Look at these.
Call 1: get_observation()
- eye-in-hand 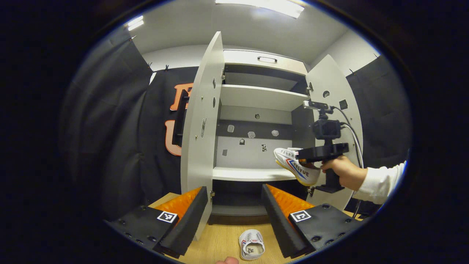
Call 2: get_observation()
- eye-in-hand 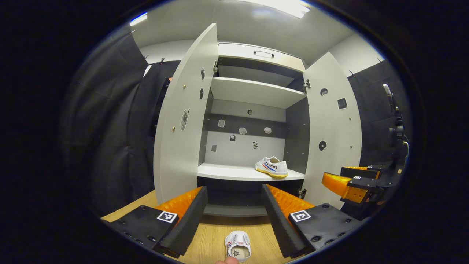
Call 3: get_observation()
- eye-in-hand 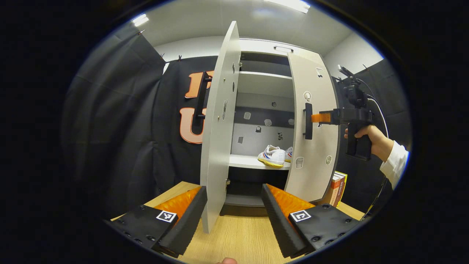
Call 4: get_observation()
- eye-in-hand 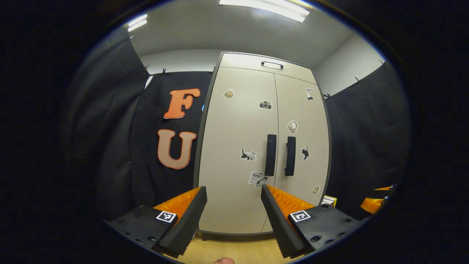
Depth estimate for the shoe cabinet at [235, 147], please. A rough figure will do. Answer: About 39 cm.
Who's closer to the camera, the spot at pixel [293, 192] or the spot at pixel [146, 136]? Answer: The spot at pixel [293, 192].
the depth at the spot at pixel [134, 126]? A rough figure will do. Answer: About 66 cm.
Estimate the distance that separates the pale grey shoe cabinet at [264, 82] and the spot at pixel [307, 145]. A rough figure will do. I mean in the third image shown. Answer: About 45 cm.
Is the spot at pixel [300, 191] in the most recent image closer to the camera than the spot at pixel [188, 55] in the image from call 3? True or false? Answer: True.
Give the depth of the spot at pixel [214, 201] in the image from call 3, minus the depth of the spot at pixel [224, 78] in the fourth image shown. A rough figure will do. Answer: -18 cm.
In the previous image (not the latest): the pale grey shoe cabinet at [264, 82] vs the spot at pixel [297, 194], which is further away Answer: The pale grey shoe cabinet at [264, 82].
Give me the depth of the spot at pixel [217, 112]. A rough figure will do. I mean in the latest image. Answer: About 42 cm.
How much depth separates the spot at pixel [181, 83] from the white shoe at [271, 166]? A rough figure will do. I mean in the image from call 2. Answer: About 26 cm.
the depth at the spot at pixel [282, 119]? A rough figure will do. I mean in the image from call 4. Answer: About 42 cm.
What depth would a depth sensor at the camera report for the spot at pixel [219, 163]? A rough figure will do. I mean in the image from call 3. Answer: About 30 cm.
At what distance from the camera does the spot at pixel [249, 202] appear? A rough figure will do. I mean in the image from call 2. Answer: About 51 cm.
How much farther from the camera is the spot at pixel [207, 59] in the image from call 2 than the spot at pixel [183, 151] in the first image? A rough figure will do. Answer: 14 cm.
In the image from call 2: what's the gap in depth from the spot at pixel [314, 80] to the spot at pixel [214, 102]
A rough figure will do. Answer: About 36 cm.
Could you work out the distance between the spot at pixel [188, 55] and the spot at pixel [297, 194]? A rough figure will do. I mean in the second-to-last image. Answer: About 166 cm.
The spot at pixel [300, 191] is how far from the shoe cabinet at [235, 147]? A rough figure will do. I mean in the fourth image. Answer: About 34 cm.
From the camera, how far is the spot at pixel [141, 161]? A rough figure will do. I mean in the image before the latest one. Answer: About 67 cm.
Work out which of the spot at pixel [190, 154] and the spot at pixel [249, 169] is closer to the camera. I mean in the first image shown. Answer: The spot at pixel [190, 154].
